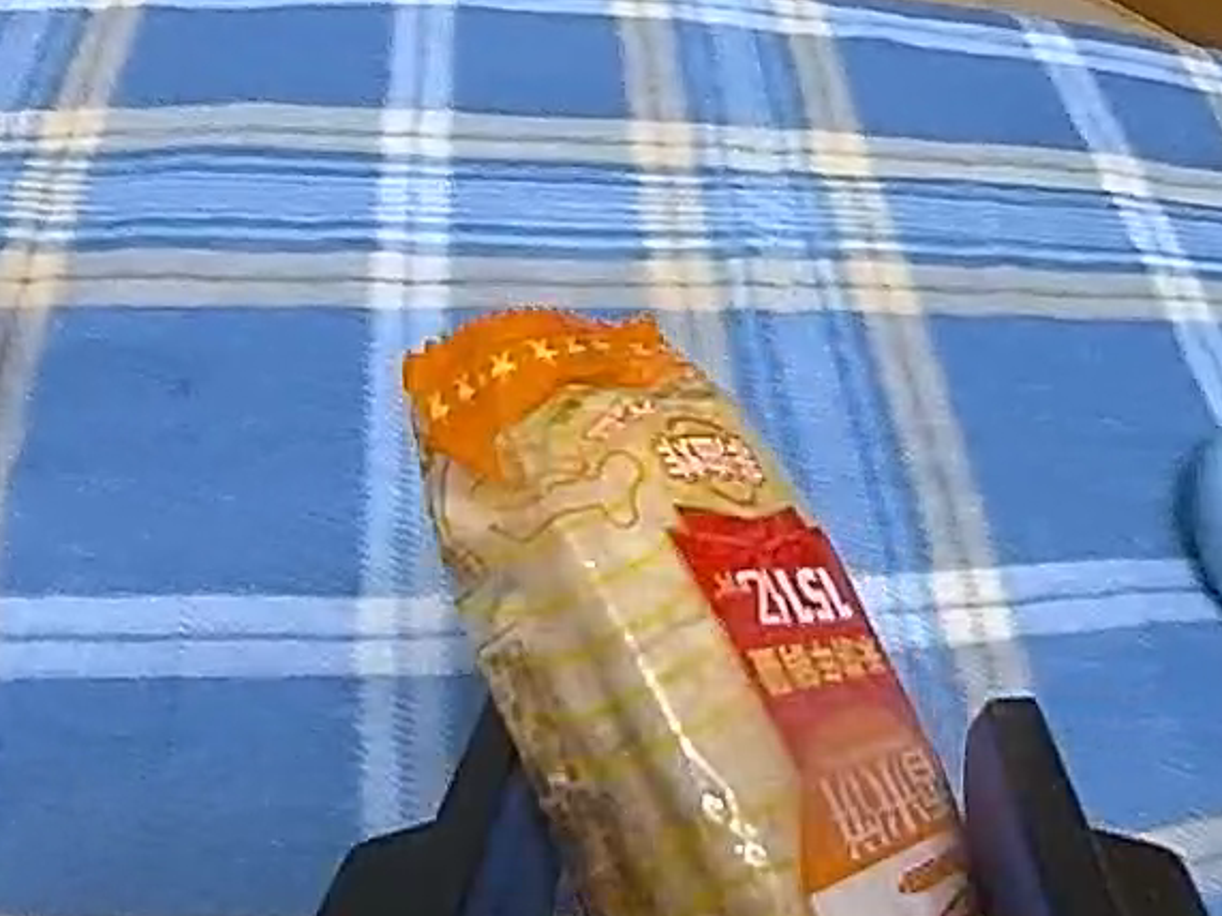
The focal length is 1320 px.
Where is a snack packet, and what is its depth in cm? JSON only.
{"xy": [743, 786], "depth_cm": 9.6}
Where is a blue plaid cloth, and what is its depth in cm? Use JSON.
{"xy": [981, 264], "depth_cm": 24.9}
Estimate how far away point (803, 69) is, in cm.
27.7
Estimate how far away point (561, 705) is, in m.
0.10
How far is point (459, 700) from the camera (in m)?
0.16
